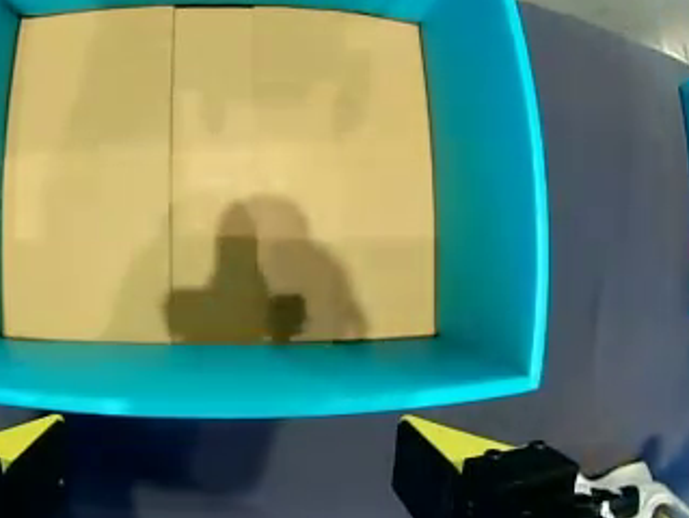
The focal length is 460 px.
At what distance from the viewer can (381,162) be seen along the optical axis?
0.36 meters

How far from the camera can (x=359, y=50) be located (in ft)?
1.16

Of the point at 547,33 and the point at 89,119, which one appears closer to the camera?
the point at 89,119

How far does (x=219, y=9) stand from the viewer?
0.33 m

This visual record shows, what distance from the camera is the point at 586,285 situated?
0.42 meters

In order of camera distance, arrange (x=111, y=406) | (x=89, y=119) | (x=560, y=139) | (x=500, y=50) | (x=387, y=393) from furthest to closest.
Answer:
(x=560, y=139) → (x=89, y=119) → (x=500, y=50) → (x=387, y=393) → (x=111, y=406)

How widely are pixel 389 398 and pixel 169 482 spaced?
0.738ft

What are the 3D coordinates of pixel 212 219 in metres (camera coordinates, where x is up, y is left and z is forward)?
(0.030, 0.097, 0.328)

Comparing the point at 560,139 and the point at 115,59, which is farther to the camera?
the point at 560,139

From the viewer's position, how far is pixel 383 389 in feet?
0.76

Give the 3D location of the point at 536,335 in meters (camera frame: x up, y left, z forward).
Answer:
(-0.042, -0.112, 0.243)

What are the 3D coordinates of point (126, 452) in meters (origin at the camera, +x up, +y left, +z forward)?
(-0.161, 0.169, 0.317)

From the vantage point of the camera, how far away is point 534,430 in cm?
40.9

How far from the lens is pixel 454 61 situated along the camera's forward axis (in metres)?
0.32

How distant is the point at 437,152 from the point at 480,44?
4.06 inches

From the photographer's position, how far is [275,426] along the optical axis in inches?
13.63

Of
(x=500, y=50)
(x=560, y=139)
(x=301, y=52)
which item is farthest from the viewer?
(x=560, y=139)

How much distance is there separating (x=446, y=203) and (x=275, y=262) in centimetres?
14.0

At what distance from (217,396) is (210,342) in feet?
0.40

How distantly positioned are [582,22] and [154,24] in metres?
0.46

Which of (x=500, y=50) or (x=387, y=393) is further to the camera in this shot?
(x=500, y=50)

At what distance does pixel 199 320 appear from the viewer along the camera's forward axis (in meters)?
0.33

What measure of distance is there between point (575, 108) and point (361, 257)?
28.7cm
